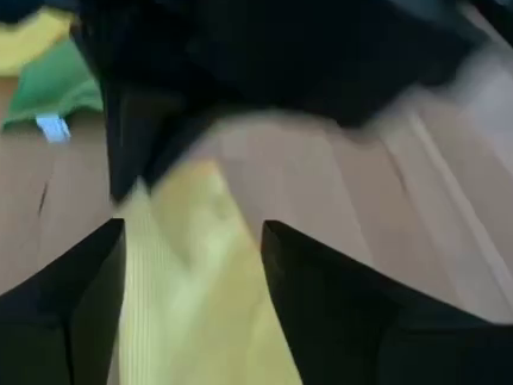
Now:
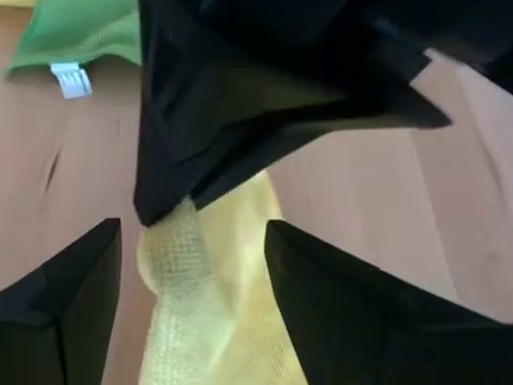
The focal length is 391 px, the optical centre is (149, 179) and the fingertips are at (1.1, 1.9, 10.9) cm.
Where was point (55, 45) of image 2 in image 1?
[38, 103]
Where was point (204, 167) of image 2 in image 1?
[144, 156]
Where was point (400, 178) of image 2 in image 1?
[324, 182]
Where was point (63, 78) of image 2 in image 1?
[46, 126]
